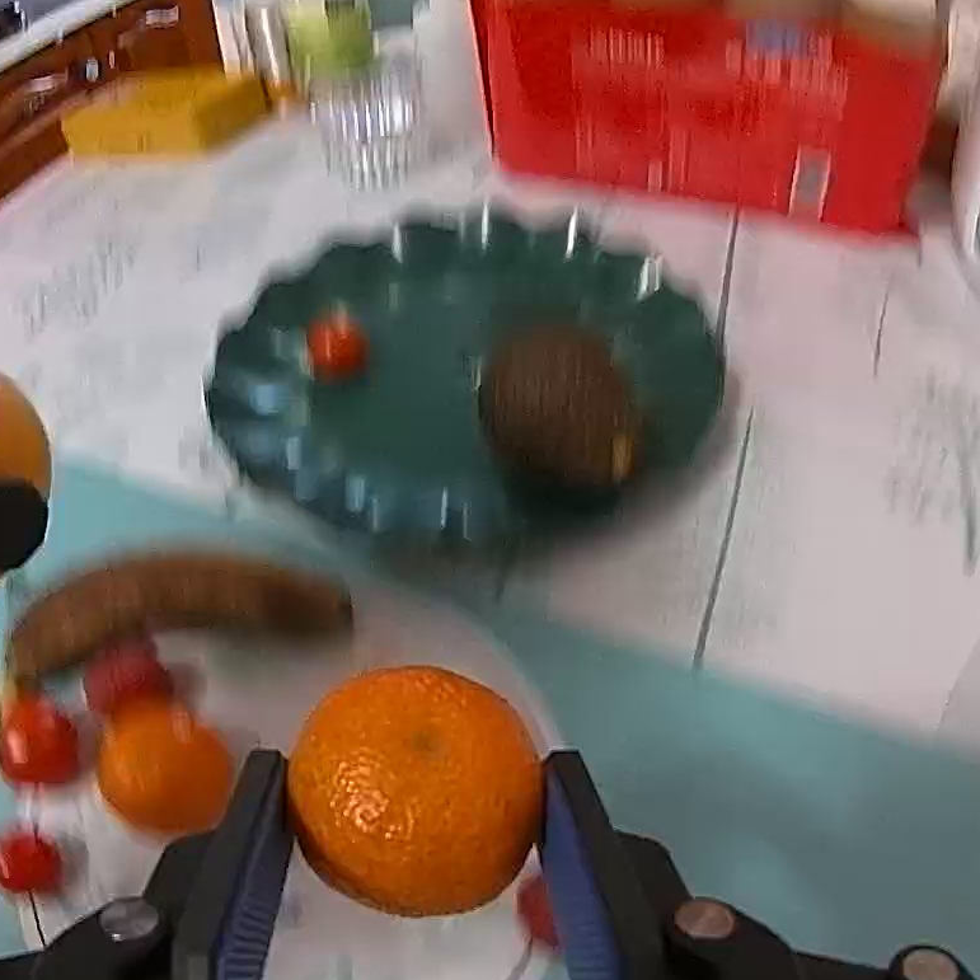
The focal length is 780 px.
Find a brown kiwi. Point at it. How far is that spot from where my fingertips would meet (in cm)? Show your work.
Where the fingertips would meet: pixel (420, 781), depth ≈ 12.9 cm
Brown kiwi: pixel (558, 407), depth ≈ 27.8 cm
Ahead = object depth - fingertip depth = 27.8 - 12.9 = 14.9 cm
Right of the fingertips ≈ 5.2 cm
Down from the fingertips ≈ -9.5 cm
Distance = sqrt(ahead^2 + right^2 + down^2) = sqrt(14.9^2 + 5.2^2 + (-9.5)^2) = 18.4 cm
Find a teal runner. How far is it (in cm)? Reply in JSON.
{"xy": [920, 839], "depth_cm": 21.7}
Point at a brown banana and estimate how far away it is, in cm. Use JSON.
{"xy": [183, 604], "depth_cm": 27.8}
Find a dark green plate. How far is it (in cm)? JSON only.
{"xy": [285, 407], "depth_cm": 35.9}
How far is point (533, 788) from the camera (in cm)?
10.9
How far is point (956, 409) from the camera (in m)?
0.325
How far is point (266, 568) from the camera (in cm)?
27.9
